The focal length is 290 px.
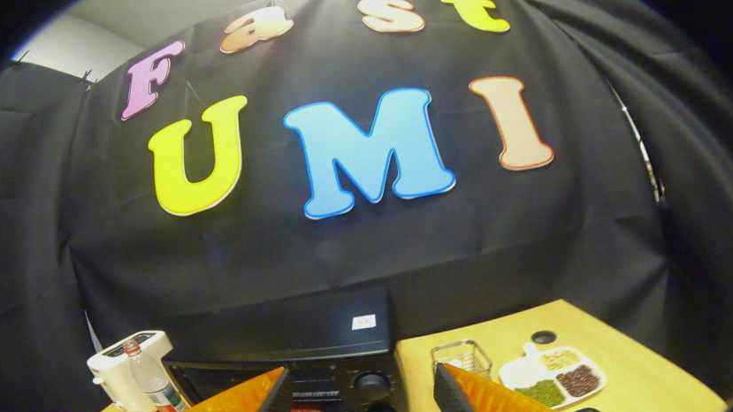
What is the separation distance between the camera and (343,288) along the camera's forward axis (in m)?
0.556

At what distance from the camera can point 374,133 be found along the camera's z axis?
58.2cm

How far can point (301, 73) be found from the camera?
24.20 inches

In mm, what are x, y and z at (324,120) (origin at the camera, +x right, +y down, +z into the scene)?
(-90, -215, 592)

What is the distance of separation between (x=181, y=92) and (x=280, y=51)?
316 mm

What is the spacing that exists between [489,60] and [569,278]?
2.122 ft

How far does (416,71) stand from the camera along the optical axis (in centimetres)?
60.1

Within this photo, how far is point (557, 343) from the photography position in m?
0.361

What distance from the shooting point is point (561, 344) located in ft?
1.165

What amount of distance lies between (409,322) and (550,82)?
79.3cm

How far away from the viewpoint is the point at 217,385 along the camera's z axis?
0.811 ft

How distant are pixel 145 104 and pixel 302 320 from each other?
35.25 inches

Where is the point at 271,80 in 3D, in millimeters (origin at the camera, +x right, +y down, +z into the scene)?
(-229, -369, 618)

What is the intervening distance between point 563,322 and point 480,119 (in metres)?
0.520

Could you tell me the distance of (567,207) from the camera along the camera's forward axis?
0.548 metres

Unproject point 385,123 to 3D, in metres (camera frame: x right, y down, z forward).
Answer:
(0.040, -0.202, 0.584)

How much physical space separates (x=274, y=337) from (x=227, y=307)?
351 millimetres

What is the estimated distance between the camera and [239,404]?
0.081m
